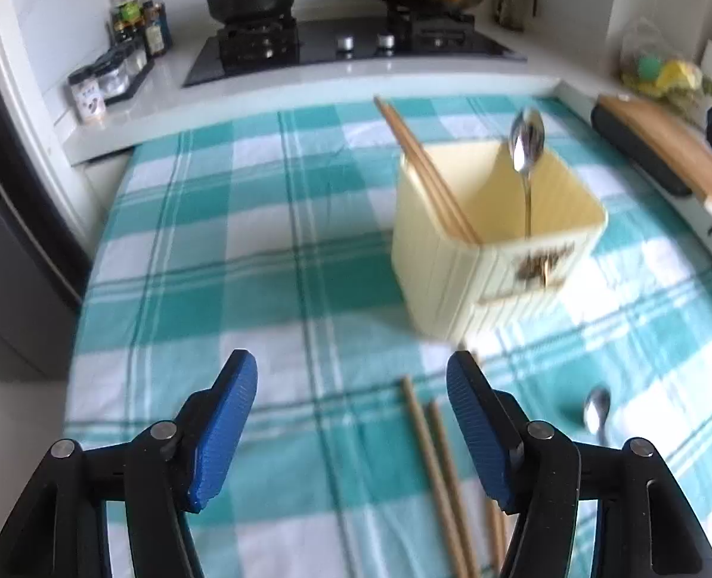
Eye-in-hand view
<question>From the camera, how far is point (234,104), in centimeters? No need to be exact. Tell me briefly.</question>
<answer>Point (234,104) has a depth from the camera of 54 cm.</answer>
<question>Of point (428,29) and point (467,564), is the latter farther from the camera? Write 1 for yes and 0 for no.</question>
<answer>0</answer>
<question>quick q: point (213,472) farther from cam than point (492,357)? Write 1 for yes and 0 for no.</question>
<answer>0</answer>
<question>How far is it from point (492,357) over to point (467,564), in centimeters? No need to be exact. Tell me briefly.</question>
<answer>The distance from point (492,357) to point (467,564) is 19 cm.</answer>
